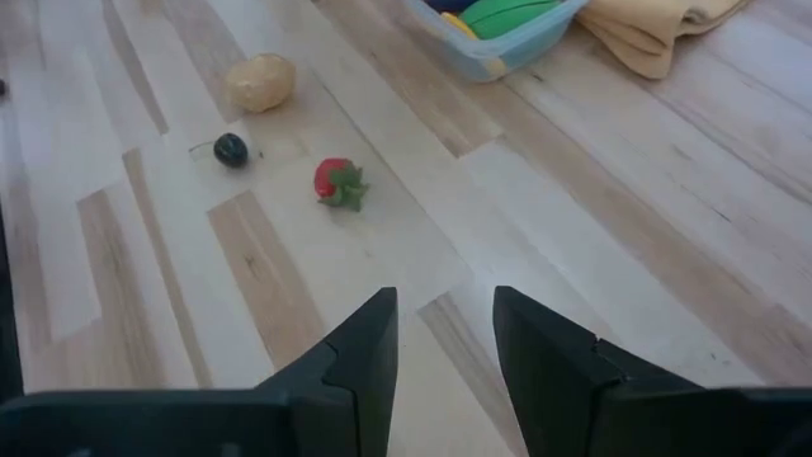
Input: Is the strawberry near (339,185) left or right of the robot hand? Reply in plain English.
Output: In the photo, the strawberry near (339,185) is found to the left of the gripper.
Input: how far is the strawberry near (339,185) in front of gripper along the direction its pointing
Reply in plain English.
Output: To be level with the strawberry near (339,185), the gripper must still advance 17.5 centimeters.
